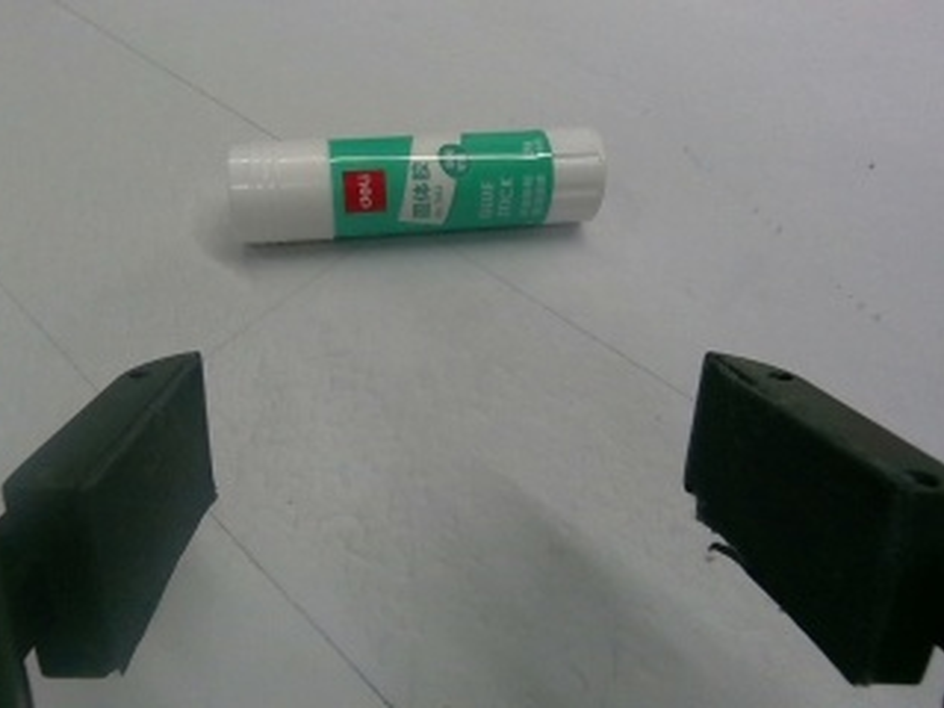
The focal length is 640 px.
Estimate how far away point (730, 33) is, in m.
0.251
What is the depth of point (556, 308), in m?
0.164
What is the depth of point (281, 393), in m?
0.147
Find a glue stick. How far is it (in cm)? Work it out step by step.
Position in the image: (355, 187)
Endpoints: (232, 194), (603, 177)
Size in the image = √((603 - 232)² + (194 - 177)²) = 371 px
Real size ≈ 9.5 cm
Depth = focal length · real size / size in the image = 640 · 9.5 / 371 = 16.4 cm
